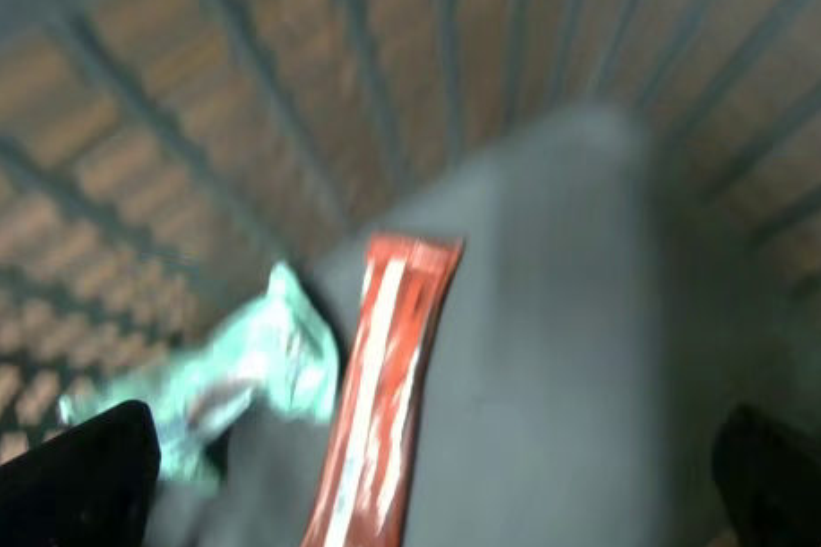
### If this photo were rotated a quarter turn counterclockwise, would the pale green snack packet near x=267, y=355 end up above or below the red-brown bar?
Below

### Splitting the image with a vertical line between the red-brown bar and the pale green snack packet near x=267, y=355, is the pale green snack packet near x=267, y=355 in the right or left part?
Left

